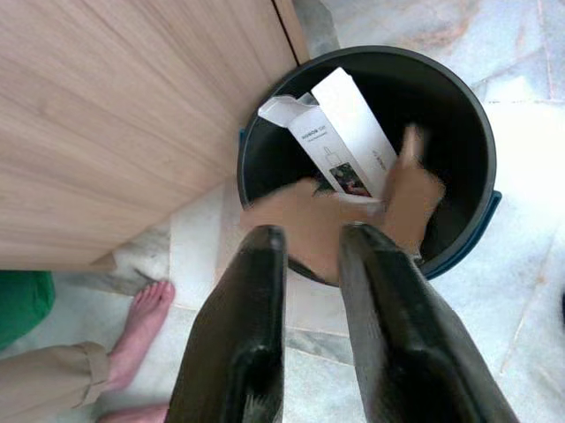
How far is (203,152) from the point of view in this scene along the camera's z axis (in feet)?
1.591

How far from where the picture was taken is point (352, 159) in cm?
47.4

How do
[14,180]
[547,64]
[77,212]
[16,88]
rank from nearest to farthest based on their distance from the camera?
1. [16,88]
2. [14,180]
3. [77,212]
4. [547,64]

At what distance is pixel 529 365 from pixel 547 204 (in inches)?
9.80

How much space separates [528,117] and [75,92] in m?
0.655

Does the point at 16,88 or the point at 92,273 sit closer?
the point at 16,88

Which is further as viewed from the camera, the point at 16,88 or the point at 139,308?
the point at 139,308

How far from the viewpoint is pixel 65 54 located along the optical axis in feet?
0.871

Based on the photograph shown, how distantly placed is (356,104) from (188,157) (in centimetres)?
22.6

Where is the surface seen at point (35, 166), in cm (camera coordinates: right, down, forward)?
(-24.6, -4.4, 35.0)

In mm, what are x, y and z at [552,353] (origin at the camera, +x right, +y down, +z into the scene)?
(393, 210, 523)

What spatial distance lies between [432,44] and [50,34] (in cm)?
62.5

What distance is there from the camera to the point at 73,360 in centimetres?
60.7

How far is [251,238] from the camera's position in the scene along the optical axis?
0.278ft

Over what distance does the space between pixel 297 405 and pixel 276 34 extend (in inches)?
22.76

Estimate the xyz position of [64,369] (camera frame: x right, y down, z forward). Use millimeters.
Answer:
(-362, 260, 583)

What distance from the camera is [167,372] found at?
719 millimetres

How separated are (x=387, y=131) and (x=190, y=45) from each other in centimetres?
31.8

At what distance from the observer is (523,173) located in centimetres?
57.8

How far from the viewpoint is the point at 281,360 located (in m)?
0.061

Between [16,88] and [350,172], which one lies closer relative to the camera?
[16,88]

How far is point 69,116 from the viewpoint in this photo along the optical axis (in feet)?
1.040

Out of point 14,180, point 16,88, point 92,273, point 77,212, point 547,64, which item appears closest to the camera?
point 16,88
